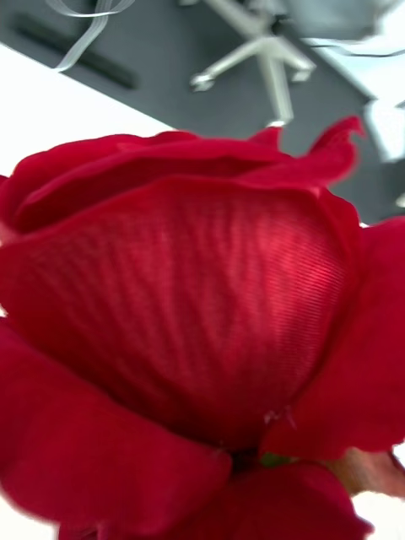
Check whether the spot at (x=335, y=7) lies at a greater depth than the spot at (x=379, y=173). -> nope
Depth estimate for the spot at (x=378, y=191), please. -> about 197 centimeters
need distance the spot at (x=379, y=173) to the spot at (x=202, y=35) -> about 129 centimeters
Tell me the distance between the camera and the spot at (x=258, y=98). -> about 155 centimeters
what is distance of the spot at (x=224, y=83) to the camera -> about 146 centimeters
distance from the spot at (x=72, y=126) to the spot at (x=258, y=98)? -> about 148 centimeters
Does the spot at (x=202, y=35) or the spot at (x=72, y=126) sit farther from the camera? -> the spot at (x=202, y=35)
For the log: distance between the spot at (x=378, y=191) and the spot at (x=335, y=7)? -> about 115 centimeters
